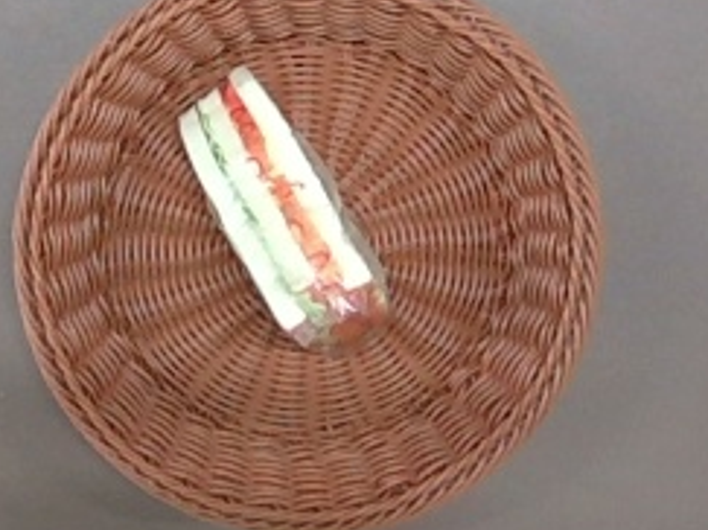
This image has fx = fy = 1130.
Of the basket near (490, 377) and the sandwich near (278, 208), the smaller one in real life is the sandwich.
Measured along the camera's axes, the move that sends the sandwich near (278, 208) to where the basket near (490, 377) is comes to 4.5 inches right, 3.2 inches down and 3.2 inches forward.
